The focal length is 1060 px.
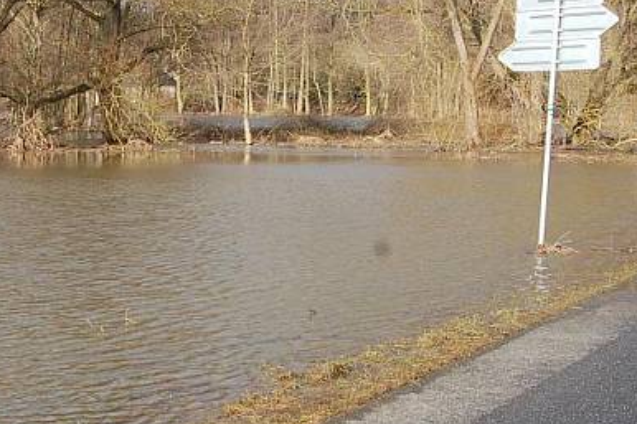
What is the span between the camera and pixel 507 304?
31.4 feet

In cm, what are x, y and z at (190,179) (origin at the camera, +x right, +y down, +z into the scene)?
(-295, -76, 2434)

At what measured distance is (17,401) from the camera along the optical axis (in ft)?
20.2

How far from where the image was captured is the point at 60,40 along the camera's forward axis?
129ft

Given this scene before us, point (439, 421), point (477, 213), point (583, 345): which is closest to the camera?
point (439, 421)

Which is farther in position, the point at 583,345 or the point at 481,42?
the point at 481,42

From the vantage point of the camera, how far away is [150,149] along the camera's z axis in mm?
36263

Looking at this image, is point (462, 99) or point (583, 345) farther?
point (462, 99)

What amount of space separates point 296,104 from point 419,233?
6571 centimetres

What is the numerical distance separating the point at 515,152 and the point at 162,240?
25.8 m

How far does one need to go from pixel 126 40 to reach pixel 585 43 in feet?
85.7

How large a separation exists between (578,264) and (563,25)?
3117 millimetres

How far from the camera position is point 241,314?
350 inches

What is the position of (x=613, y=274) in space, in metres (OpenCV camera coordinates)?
(2.97, 0.64, 11.25)

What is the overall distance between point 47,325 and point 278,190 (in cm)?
1361

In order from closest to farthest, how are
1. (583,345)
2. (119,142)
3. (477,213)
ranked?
(583,345)
(477,213)
(119,142)

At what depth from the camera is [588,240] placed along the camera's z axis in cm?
1440

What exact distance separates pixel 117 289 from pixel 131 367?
2949 mm

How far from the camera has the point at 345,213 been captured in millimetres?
17311

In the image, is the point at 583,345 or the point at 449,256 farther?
the point at 449,256

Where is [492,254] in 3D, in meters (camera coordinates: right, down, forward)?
(2.04, 0.50, 12.89)

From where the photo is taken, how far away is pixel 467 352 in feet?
24.1

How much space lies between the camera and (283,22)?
66007 mm
